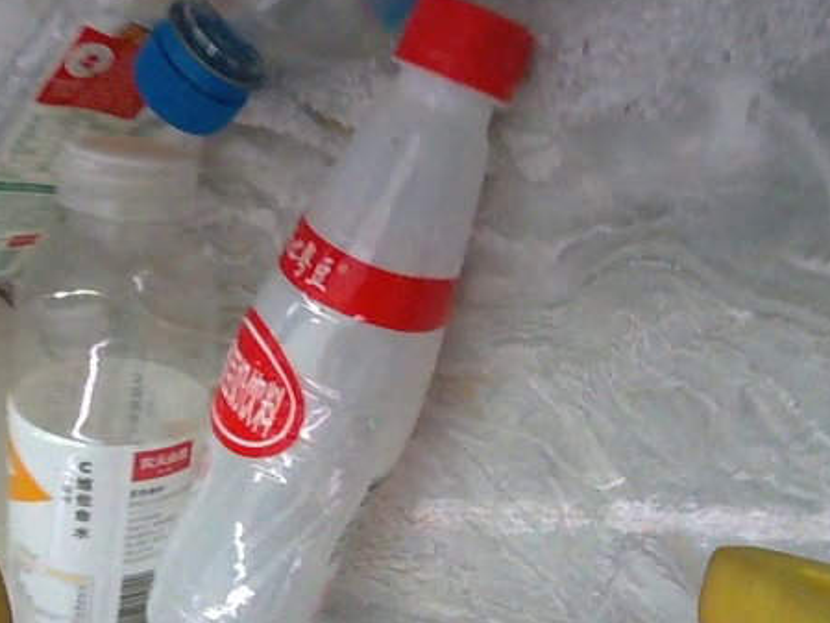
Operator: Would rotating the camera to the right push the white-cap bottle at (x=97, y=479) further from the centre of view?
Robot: yes
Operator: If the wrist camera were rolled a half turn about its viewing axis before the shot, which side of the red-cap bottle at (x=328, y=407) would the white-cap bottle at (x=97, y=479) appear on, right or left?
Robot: right
